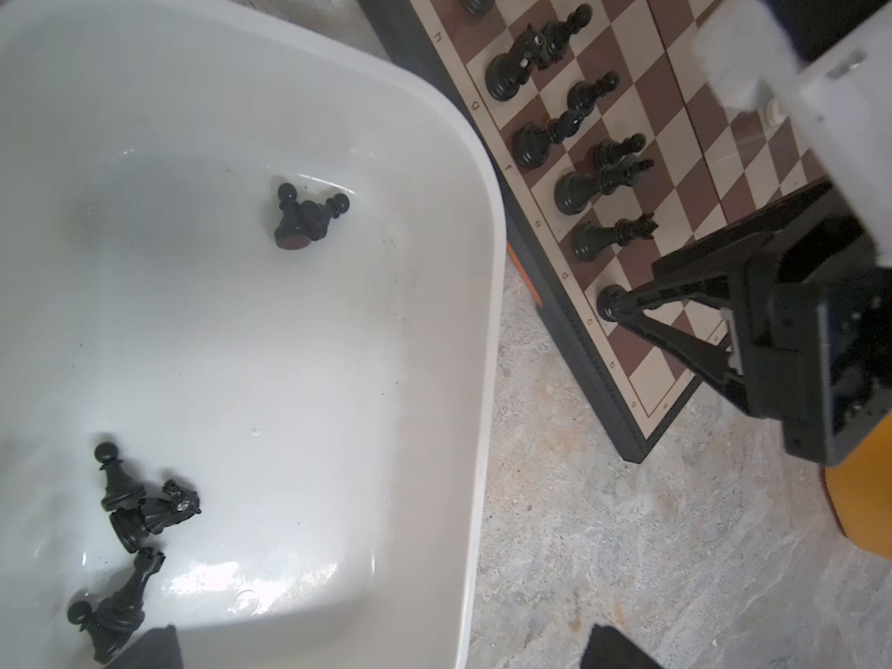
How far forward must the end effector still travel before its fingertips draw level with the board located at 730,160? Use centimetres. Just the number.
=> 25.5
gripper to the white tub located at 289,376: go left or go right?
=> left
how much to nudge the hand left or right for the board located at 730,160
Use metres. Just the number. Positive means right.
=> 0.232
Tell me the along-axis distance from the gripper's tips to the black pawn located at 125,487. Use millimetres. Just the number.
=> 79
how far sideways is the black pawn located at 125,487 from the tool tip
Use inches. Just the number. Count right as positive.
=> -3.9
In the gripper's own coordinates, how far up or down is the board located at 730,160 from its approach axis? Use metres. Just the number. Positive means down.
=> -0.092
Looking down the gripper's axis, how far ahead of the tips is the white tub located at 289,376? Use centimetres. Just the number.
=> 12.4
